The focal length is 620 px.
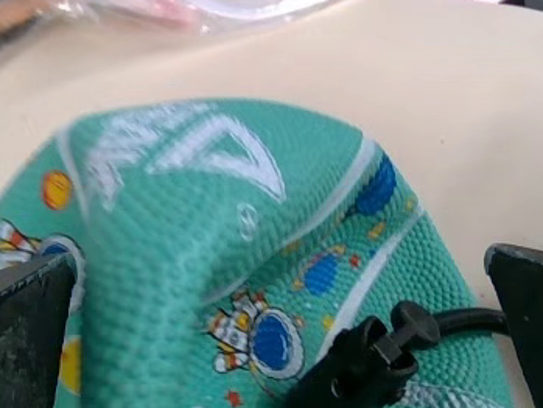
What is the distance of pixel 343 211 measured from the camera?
157mm

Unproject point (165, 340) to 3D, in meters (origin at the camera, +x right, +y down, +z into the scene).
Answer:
(-0.014, 0.018, 0.083)

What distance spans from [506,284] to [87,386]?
0.217 ft

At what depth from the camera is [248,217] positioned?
10.2cm

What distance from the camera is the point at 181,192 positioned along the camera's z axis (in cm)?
9.9

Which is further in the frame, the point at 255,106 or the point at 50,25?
the point at 50,25

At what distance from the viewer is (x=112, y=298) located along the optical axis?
8.6 cm

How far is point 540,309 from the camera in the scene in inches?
3.59

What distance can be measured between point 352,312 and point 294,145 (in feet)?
0.194

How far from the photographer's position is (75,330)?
8.8 cm

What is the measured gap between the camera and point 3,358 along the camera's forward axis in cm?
6.9

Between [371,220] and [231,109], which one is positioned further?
[371,220]

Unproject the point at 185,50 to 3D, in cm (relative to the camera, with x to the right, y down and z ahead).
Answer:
(-7.0, -12.5, 50.4)

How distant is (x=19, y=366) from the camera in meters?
0.073

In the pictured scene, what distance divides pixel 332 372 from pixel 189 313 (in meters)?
0.057

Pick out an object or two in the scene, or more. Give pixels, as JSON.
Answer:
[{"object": "needle", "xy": [358, 376]}]

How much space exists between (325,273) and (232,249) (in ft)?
0.240

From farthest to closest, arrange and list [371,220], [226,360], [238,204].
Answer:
[371,220]
[226,360]
[238,204]
